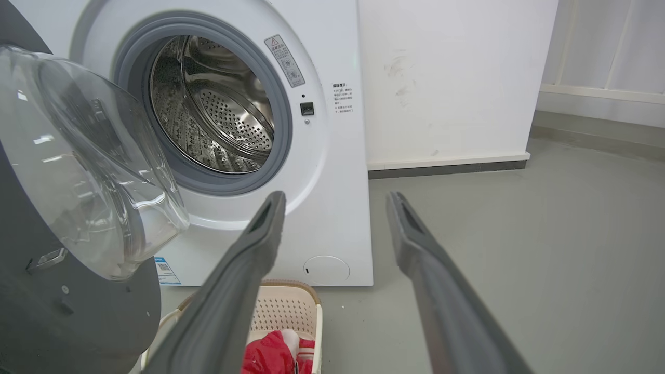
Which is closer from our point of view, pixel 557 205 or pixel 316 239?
pixel 316 239

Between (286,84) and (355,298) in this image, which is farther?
(355,298)

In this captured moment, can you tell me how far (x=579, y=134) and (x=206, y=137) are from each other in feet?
5.277

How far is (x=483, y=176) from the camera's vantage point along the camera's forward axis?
41.49 inches

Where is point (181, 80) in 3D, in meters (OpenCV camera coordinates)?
(-0.435, -0.306, 0.744)

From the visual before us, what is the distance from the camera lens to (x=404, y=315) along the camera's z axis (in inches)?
23.58

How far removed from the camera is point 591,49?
1.103 meters

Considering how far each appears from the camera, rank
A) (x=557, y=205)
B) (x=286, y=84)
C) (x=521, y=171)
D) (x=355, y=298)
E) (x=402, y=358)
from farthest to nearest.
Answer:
(x=521, y=171)
(x=557, y=205)
(x=355, y=298)
(x=402, y=358)
(x=286, y=84)

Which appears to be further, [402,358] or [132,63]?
[402,358]

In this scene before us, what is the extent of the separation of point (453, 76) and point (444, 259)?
101.4 centimetres

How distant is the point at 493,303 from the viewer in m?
0.580

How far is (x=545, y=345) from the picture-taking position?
0.497 meters

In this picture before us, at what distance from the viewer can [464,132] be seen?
100.4 centimetres

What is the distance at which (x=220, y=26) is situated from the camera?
38.9 cm

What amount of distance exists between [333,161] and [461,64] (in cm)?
72.5

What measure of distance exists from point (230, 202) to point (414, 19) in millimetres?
813

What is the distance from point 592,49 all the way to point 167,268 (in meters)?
1.890

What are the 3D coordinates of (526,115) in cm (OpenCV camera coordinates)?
(74.5, -26.4, 95.3)

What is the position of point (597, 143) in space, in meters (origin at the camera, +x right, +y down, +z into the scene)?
(1.236, -0.188, 1.126)

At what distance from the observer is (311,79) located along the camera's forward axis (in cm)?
41.6

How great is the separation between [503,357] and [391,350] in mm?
584

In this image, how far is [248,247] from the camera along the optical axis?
0.084m

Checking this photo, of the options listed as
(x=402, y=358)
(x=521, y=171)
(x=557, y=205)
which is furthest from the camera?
(x=521, y=171)
